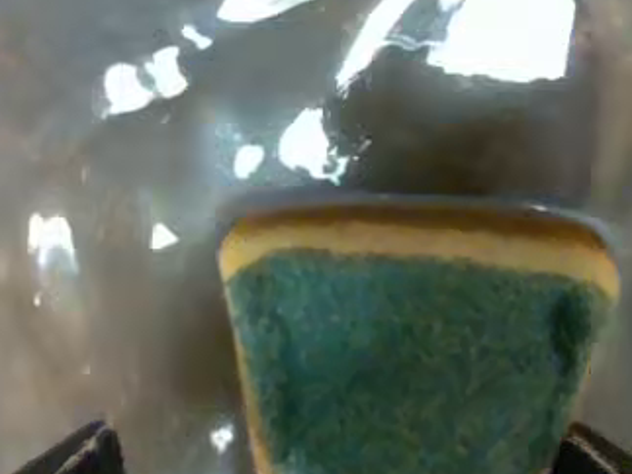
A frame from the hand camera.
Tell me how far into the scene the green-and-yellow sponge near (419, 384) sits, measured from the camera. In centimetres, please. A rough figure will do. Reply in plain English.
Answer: 9 cm.
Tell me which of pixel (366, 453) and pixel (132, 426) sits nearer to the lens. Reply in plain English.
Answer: Pixel (366, 453) is nearer the lens.
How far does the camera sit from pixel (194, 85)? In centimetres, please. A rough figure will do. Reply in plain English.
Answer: That's 11 cm.
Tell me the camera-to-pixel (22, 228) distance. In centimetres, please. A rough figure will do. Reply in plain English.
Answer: Approximately 11 cm.
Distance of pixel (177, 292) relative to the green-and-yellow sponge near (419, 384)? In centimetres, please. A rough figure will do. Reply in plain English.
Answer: Around 5 cm.
